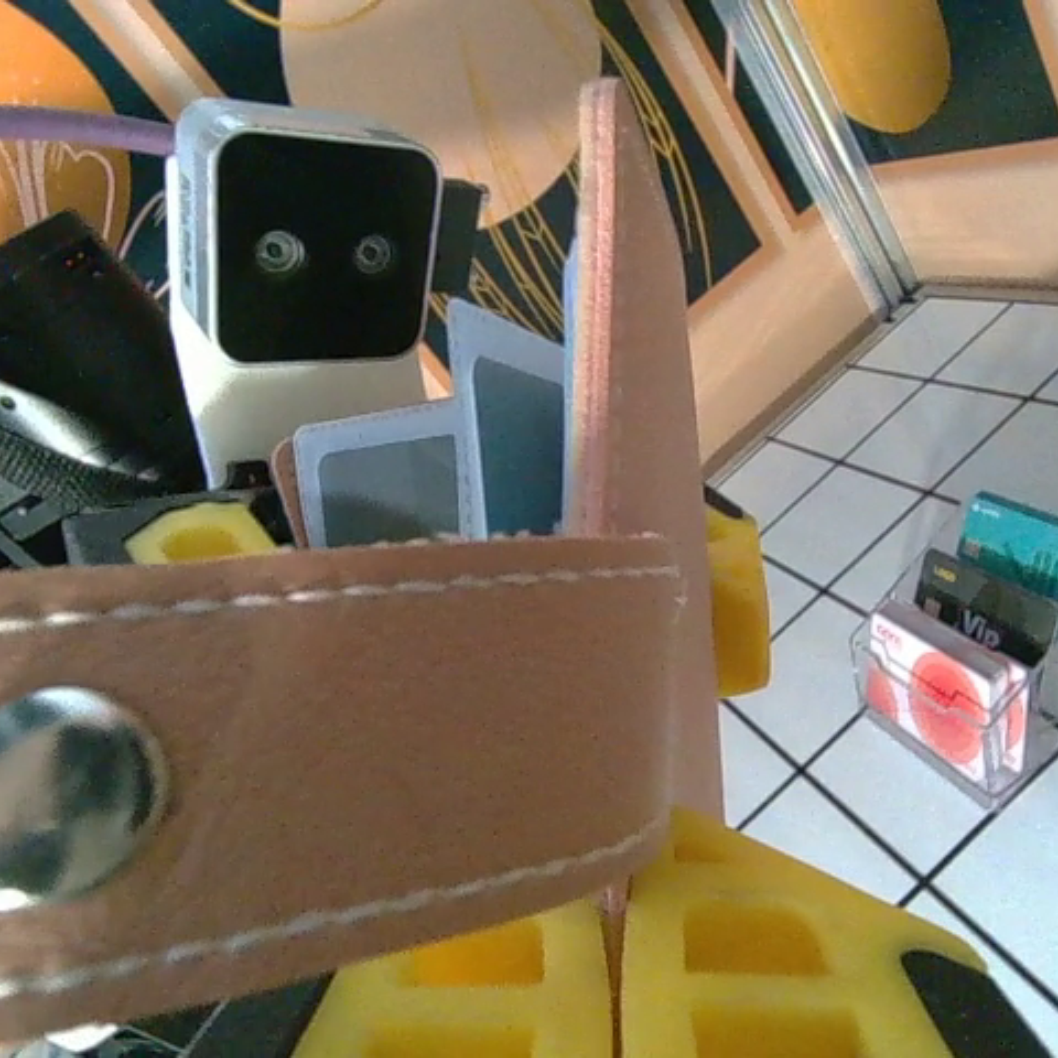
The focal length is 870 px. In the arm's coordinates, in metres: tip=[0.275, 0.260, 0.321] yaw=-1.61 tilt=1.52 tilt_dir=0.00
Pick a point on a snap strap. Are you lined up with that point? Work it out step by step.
Snap strap: pixel (283, 750)
Going straight down, the gripper lands: below the picture
Error right in the picture: about 0.004 m
Error up in the picture: about -0.025 m, after correcting for the viewing angle (in raw pixels, the point is above the landing spot)
Picture right, in the arm's axes = (cos(yaw), sin(yaw)) = (cos(-1.61), sin(-1.61)) = (-0.039, -0.999)
Picture up, in the arm's axes = (-sin(yaw), cos(yaw)) = (0.999, -0.039)
Move = error right * picture right + error up * picture up = 0.004 * (-0.039, -0.999) + (-0.025) * (0.999, -0.039) = (-0.025, -0.003) m
Target = tip + move = (0.275, 0.260) + (-0.025, -0.003) = (0.250, 0.257) m
Distance to move = sqrt((-0.025)^2 + (-0.003)^2) = 0.025 m
Lined up (within 0.02 m)? 0.025 >= 0.02, so no
